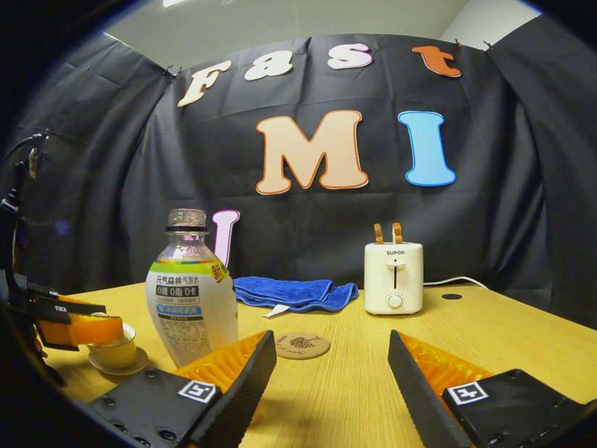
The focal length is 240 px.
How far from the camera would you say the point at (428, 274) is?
62.0 centimetres
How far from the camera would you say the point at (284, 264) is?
78.2 centimetres
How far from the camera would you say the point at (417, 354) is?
9.7 centimetres
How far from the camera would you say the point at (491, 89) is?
50.6 centimetres
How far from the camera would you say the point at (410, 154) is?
65.2 centimetres
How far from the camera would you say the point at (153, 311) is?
11.4 centimetres
